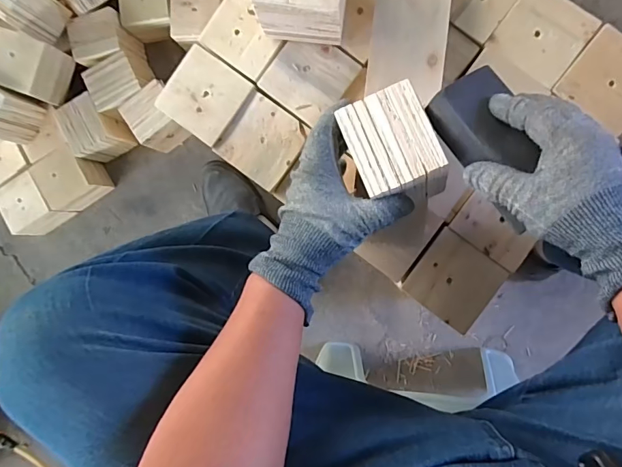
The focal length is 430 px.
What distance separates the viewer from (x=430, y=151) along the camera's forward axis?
37.2cm

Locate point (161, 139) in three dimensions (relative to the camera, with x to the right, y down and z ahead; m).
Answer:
(-0.273, -0.174, 0.821)

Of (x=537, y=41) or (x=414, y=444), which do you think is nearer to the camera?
(x=414, y=444)

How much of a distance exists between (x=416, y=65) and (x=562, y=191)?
24.2 cm

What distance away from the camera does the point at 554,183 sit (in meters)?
0.31

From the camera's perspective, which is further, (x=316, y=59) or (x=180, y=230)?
(x=180, y=230)

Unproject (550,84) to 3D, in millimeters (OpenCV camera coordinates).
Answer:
(269, -167, 466)

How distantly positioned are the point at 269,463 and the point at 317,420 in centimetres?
6.1

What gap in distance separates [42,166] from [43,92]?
140mm

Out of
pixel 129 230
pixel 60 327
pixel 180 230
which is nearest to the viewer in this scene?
pixel 60 327

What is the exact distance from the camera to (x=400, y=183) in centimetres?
37.5

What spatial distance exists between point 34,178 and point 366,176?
745 millimetres

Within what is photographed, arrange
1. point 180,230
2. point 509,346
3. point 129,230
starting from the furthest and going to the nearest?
point 129,230, point 509,346, point 180,230

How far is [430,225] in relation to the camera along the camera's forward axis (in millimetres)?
494

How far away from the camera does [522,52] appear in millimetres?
472

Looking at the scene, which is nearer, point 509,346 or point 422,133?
point 422,133

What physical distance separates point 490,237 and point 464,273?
0.05 m

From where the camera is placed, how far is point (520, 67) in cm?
47.3

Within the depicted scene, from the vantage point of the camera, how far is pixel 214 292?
483 millimetres

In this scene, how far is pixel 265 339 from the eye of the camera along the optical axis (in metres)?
0.35

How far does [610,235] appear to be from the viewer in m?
0.29

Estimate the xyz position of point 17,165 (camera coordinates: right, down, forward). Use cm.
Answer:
(-55.7, -13.0, 86.7)

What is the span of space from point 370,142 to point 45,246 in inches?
32.27
